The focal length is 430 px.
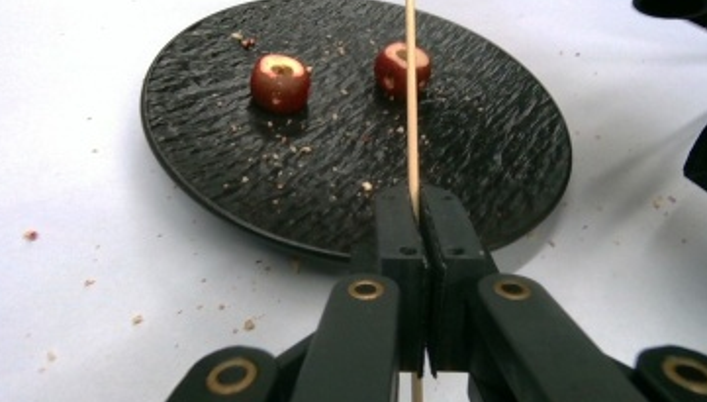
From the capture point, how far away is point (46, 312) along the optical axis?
0.473 ft

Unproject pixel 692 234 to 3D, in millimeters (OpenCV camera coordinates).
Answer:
(172, 17, 208)

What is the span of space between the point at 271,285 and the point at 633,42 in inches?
14.79

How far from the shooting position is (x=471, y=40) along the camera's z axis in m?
0.269

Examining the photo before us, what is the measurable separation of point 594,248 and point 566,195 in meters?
0.034

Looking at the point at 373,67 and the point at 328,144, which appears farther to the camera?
the point at 373,67

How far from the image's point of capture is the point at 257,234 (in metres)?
0.148

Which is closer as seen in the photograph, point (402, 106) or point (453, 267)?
point (453, 267)

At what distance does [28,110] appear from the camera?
20.6cm

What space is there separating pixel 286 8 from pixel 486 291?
0.247m

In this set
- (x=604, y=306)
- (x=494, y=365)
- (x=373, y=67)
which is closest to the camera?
(x=494, y=365)

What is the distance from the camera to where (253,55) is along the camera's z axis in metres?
0.238

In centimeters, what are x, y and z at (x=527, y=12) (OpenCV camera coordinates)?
(15.4, -16.6, 36.7)

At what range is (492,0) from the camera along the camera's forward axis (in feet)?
1.225

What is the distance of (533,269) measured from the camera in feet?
0.594

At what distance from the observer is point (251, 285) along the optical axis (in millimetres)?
160

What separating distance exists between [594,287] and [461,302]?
13.4cm
